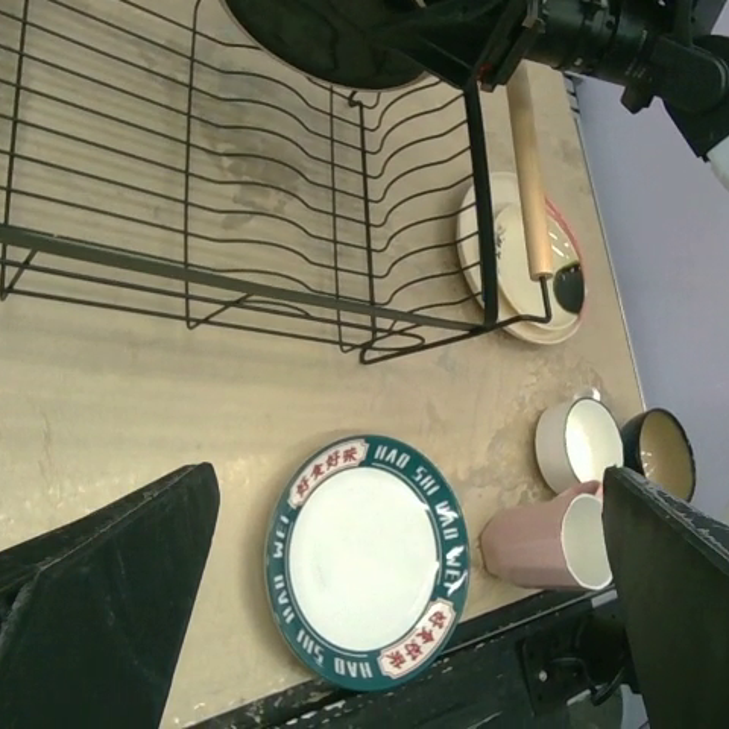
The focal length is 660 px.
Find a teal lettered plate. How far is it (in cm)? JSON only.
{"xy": [366, 539], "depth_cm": 54.8}
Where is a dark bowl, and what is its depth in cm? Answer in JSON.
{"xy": [656, 444], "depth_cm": 78.0}
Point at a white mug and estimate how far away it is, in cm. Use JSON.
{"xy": [576, 433], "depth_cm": 70.7}
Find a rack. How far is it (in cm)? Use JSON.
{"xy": [75, 152], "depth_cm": 47.4}
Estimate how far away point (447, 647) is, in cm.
58.8
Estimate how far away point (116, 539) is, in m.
0.100
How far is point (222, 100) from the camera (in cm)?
56.7
